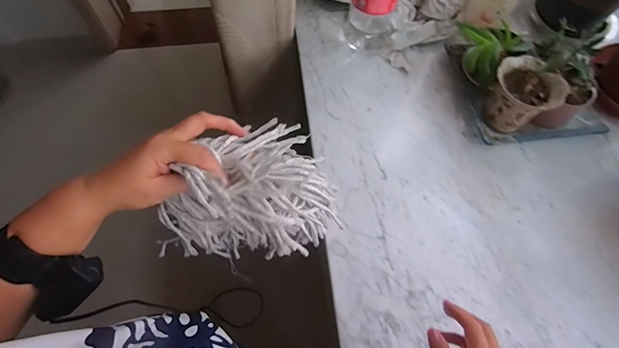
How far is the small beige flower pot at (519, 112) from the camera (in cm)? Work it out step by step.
Opposite edges: (489, 94), (568, 94)
Physical size: about 14.2 cm
Apparent size = 568 - 489 = 79 px
Focal length: about 350 px
Distance = focal length * physical size / apparent size = 350 * 14.2 / 79 = 62.9 cm
